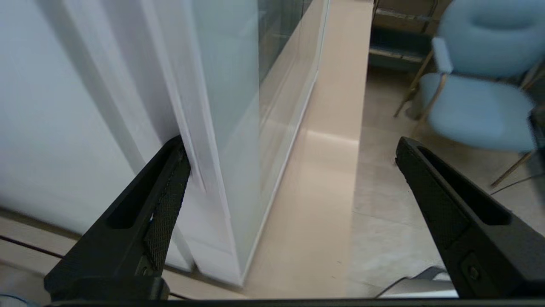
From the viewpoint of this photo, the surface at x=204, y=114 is 4.0 inches away.
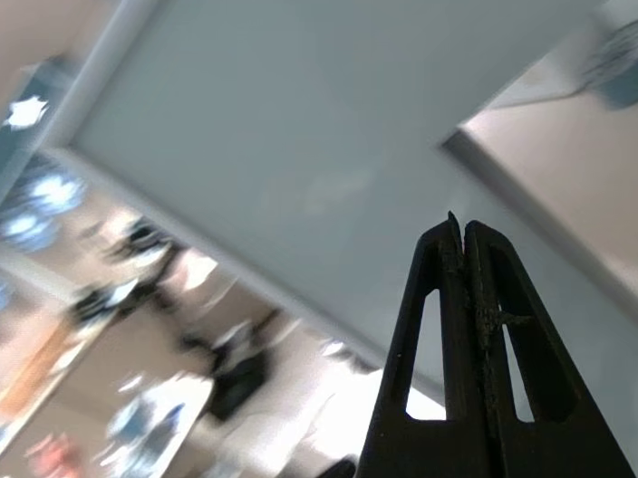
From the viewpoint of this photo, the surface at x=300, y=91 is 6.9 inches away.
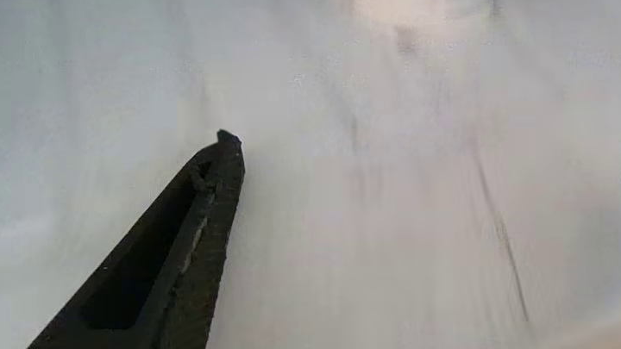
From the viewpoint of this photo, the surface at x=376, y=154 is 5.9 inches away.
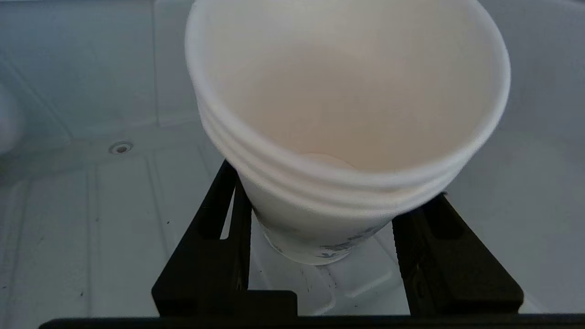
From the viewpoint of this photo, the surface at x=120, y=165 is 7.2 inches away.
